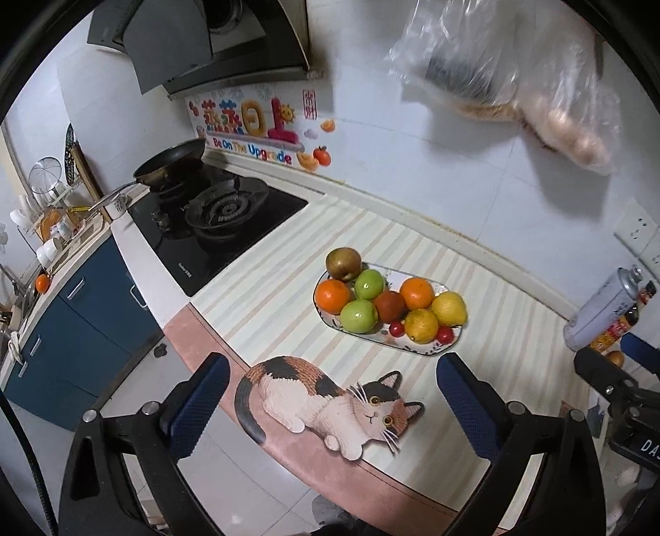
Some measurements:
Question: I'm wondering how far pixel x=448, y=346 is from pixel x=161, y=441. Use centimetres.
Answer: 41.8 centimetres.

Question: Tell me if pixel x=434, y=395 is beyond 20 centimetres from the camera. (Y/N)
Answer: Y.

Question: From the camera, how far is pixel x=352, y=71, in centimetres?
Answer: 39.6 centimetres.

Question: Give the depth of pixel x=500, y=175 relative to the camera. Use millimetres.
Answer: 372 millimetres.

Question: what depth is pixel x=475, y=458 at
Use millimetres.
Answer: 286 millimetres.

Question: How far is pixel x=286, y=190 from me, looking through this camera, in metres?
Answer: 0.734 metres.

